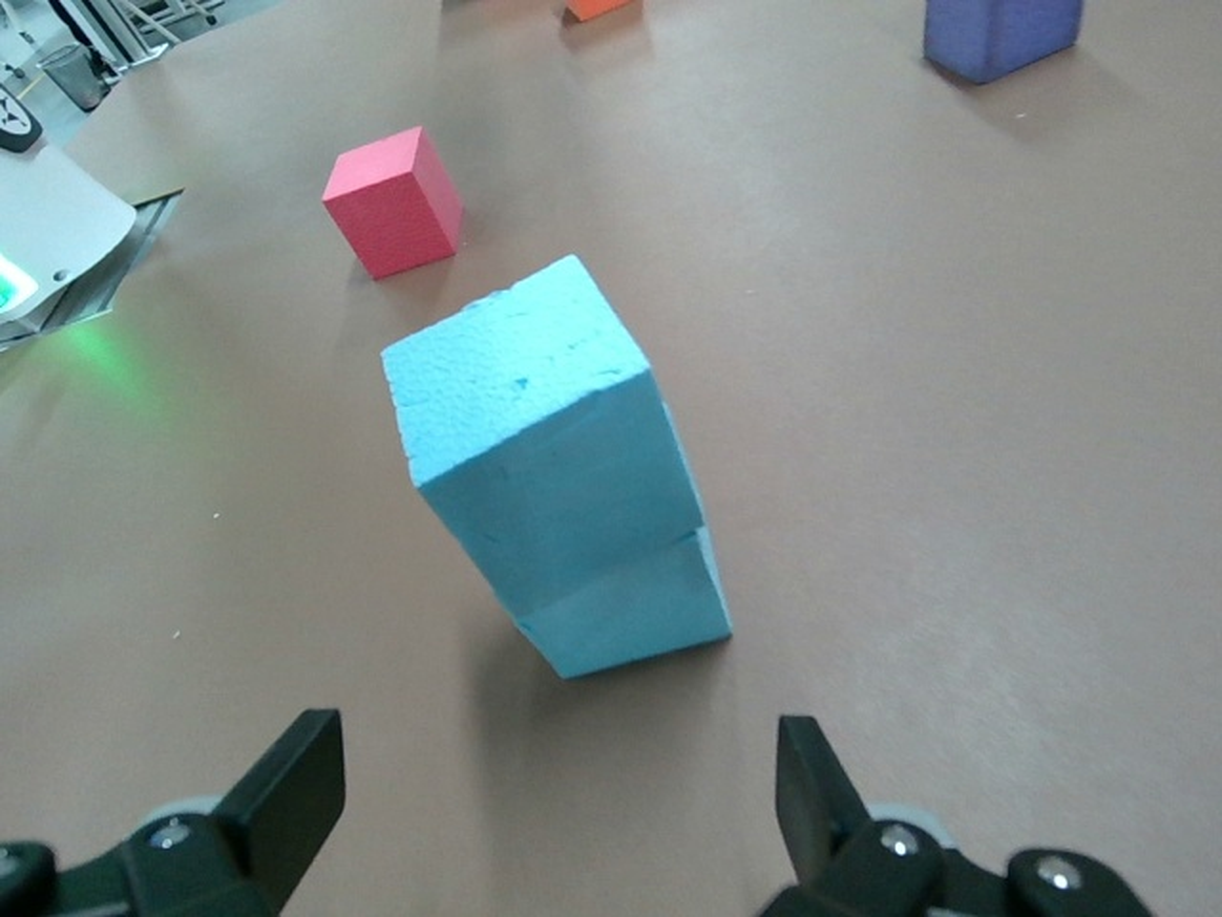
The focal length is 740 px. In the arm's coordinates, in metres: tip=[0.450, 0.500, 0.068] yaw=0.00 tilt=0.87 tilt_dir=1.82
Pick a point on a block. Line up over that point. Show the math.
Block: pixel (392, 201)
Where the gripper would land: (652, 819)
Error right in the image ~ -0.133 m
Error up in the image ~ 0.349 m
Image right, in the arm's axes = (cos(yaw), sin(yaw)) = (cos(0.00), sin(0.00)) = (1.000, 0.000)
Image up, in the arm's axes = (-sin(yaw), cos(yaw)) = (0.000, 1.000)
Move = error right * image right + error up * image up = -0.133 * (1.000, 0.000) + 0.349 * (0.000, 1.000) = (-0.133, 0.349) m
Target = tip + move = (0.450, 0.500) + (-0.133, 0.349) = (0.317, 0.849) m
Length of the move = sqrt((-0.133)**2 + 0.349**2) = 0.373 m
Lined up before the move (within 0.02 m)? 0.373 >= 0.02, so no
